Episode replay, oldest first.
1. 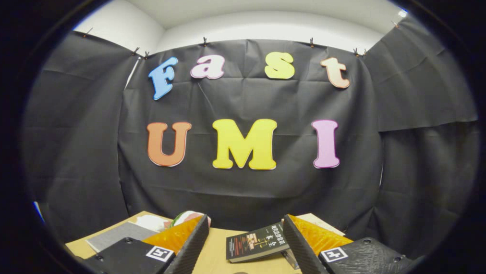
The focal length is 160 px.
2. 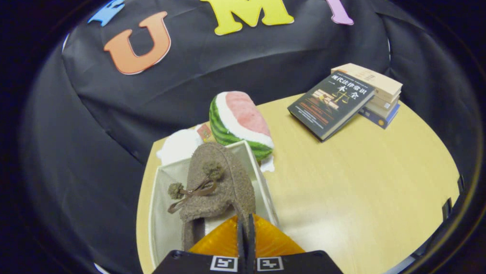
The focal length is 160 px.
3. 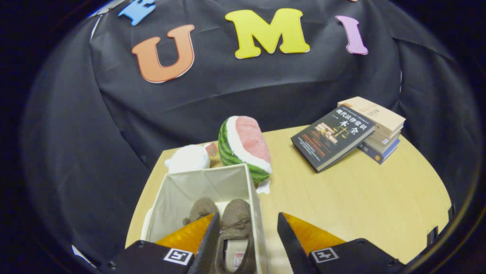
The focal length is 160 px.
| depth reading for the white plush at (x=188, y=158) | 46.3 cm |
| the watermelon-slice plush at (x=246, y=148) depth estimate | 43.0 cm |
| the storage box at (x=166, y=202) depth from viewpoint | 27.9 cm |
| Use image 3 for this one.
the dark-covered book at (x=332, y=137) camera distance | 44.3 cm |
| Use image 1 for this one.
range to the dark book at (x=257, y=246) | 42.3 cm |
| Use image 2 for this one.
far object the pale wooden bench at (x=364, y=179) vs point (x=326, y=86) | point (x=326, y=86) |
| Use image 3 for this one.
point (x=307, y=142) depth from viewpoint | 49.2 cm |
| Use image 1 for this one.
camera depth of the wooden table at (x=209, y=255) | 43.0 cm |
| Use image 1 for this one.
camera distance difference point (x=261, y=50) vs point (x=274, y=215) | 15.0 cm |
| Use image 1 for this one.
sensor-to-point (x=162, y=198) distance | 84.2 cm |
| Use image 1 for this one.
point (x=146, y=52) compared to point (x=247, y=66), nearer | point (x=247, y=66) |
